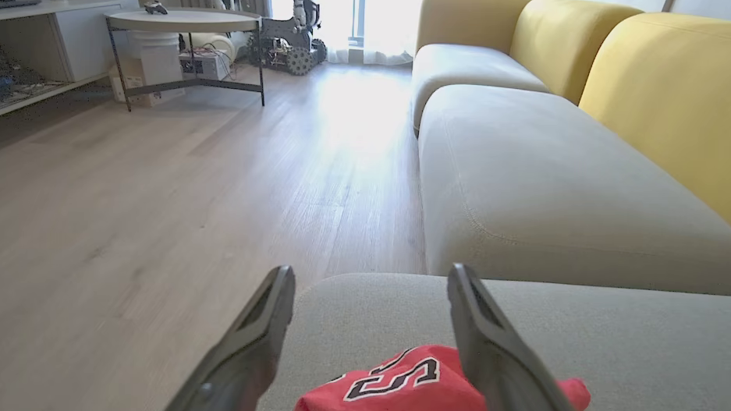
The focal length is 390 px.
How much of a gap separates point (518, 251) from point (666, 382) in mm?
277

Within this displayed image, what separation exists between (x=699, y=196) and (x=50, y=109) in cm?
276.8

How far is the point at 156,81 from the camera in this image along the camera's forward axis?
2169 mm

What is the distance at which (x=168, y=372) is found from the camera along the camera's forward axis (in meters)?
0.760

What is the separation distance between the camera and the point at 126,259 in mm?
1055

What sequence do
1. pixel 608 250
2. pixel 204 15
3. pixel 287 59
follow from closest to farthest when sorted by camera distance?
pixel 608 250 < pixel 204 15 < pixel 287 59

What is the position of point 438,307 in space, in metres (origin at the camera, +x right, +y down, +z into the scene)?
(0.087, 0.122, 0.457)

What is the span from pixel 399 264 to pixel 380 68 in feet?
8.743

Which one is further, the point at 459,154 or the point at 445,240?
the point at 459,154

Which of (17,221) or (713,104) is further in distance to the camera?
(17,221)

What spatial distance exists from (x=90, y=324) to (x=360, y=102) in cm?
194.9

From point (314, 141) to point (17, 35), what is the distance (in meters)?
1.501

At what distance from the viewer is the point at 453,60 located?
1.912 metres

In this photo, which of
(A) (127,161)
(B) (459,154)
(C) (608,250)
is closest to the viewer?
(C) (608,250)

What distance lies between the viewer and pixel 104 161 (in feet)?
5.121

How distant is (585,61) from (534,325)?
55.75 inches

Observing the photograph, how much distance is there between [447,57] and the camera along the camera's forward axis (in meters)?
2.000

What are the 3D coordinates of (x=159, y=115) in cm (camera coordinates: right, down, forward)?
(-109.5, -47.4, 206.9)

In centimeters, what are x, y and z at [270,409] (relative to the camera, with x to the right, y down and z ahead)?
(-9.1, 19.5, 36.5)

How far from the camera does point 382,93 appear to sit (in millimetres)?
2669

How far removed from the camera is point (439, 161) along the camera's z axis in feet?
3.303

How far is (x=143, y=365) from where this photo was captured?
2.525 feet

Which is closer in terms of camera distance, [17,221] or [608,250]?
[608,250]
